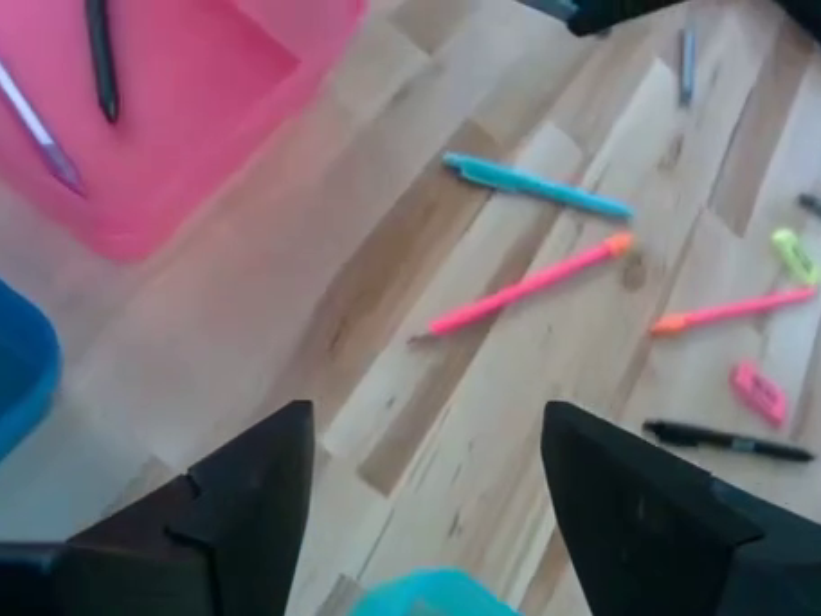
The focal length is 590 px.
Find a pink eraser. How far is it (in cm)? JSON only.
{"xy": [764, 397], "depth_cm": 39.9}
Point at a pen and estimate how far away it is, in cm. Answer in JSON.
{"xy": [683, 434], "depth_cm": 36.1}
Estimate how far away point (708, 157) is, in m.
0.460
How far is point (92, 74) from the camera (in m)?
0.296
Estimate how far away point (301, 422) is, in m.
0.095
